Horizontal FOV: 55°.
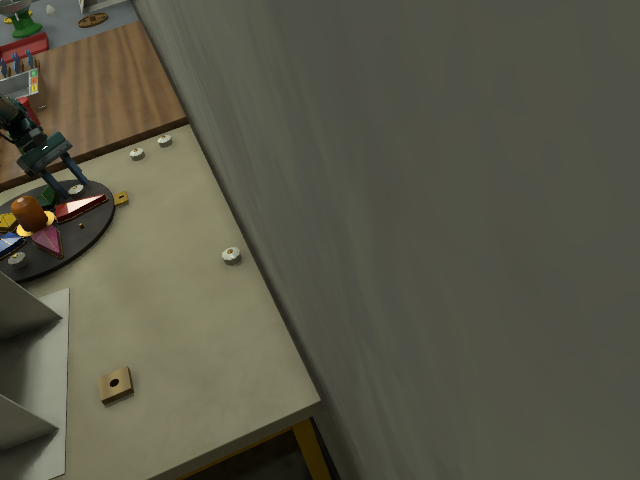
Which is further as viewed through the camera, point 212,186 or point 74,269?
point 212,186

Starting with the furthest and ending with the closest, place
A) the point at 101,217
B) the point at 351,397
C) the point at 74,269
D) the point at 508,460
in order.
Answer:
the point at 101,217
the point at 74,269
the point at 351,397
the point at 508,460

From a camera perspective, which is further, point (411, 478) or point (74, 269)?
point (74, 269)

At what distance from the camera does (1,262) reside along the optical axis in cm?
129.4

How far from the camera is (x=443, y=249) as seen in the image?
205 mm

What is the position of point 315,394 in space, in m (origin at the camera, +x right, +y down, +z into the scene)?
(-0.007, 0.231, 0.912)

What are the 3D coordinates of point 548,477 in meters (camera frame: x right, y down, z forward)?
(0.073, 0.076, 0.195)

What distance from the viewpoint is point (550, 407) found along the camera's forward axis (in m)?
0.172

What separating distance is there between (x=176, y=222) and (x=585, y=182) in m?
1.241

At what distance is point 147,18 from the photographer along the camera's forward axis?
1.876 m

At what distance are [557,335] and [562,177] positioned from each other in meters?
0.047

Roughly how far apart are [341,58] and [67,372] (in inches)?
38.05

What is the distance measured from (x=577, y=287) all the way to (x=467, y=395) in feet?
0.395

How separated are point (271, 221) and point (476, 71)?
57.5cm

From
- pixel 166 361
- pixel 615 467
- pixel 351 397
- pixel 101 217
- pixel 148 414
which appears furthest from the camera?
pixel 101 217

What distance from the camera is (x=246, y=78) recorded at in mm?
467

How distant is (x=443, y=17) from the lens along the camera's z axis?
0.472 feet

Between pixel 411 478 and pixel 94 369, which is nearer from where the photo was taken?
pixel 411 478

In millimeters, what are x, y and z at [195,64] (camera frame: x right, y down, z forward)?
(-175, -247, 859)

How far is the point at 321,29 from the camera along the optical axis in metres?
0.238

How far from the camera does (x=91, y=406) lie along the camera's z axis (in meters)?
0.976

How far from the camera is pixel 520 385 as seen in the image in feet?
0.613

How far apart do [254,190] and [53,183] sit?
82.7 centimetres
